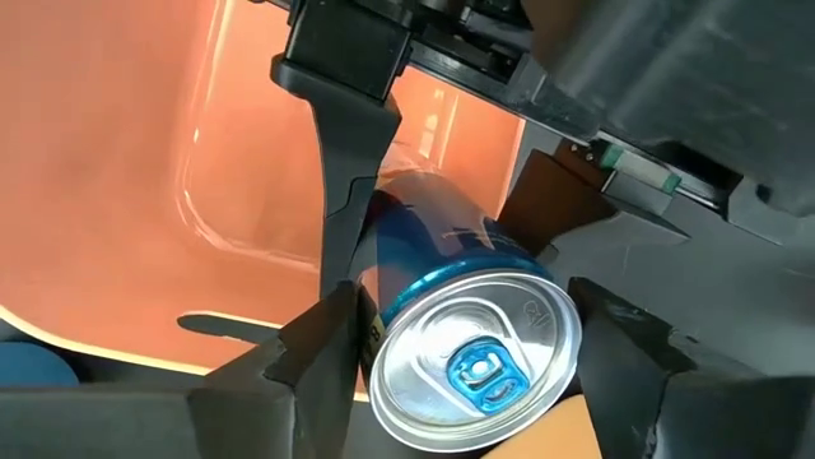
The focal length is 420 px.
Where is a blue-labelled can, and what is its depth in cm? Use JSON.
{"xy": [471, 356], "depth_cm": 9.2}
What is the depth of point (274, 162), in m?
0.235
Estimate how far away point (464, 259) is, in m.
0.088
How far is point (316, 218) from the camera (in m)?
0.244
